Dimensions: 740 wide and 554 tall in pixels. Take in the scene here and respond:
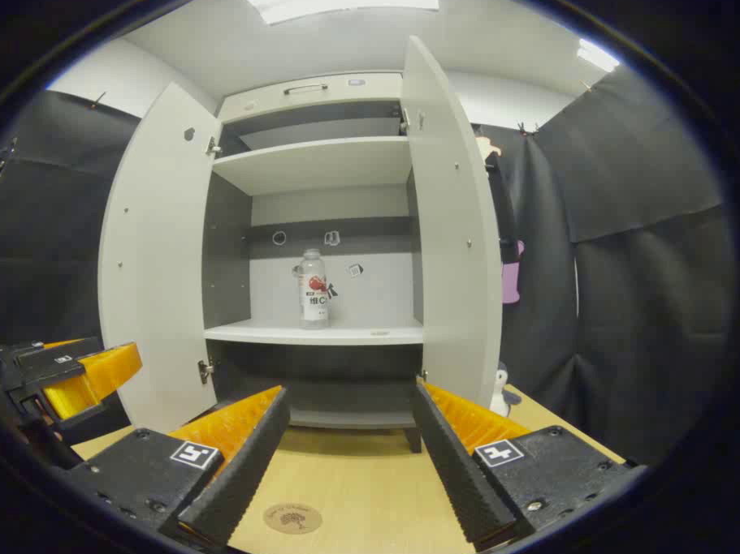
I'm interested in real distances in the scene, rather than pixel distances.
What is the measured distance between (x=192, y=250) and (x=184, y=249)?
27 millimetres

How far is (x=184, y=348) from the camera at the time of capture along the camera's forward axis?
1.326ft

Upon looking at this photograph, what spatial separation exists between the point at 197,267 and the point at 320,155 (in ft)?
1.275

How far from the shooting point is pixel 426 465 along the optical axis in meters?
0.454

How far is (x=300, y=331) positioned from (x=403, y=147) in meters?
0.520

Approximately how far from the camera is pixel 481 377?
0.222m

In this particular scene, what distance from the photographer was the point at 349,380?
2.360 ft

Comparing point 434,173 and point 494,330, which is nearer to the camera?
point 494,330

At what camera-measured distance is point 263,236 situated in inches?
29.07

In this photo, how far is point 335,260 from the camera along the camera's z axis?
0.741 meters

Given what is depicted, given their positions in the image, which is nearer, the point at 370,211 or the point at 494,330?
the point at 494,330

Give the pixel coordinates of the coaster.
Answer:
(292, 518)

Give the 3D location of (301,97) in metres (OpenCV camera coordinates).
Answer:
(-0.153, -0.510, 0.483)

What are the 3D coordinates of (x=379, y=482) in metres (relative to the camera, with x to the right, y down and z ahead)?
(0.038, 0.506, 0.397)

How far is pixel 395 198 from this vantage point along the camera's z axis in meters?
0.739

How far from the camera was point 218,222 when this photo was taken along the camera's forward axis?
21.58 inches

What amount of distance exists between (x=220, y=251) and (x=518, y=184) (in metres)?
1.243

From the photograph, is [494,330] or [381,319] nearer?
[494,330]
